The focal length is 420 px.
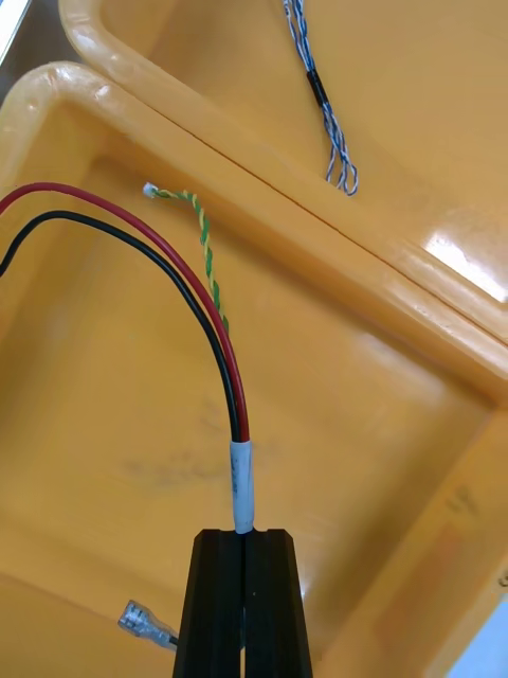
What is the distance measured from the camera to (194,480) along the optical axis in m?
0.270

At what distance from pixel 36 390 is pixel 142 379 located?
0.208ft

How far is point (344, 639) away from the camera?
0.297m

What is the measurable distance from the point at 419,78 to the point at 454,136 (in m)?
0.038

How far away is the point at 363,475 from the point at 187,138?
23.1 cm

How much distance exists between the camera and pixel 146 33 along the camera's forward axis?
21.1 centimetres

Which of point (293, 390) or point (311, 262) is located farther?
point (293, 390)

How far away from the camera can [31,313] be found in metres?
0.242

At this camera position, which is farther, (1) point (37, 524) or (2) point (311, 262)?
(1) point (37, 524)

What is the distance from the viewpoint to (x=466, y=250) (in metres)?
0.258

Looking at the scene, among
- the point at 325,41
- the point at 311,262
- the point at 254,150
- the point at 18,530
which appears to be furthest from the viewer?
the point at 18,530

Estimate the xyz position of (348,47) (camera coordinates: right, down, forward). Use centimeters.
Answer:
(5.8, -16.3, 23.1)

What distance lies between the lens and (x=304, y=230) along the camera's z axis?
18.6cm

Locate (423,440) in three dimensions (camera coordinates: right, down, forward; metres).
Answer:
(0.121, 0.069, 0.281)

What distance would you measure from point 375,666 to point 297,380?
189 millimetres

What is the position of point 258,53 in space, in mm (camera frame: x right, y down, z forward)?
(8, -157, 228)

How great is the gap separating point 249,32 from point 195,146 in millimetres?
104

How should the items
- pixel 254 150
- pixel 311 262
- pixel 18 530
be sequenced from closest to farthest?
pixel 254 150, pixel 311 262, pixel 18 530

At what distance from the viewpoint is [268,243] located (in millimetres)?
217

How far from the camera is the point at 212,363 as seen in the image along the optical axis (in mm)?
258

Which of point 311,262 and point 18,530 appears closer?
point 311,262

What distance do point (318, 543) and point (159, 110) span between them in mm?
277

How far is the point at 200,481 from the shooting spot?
27.0cm
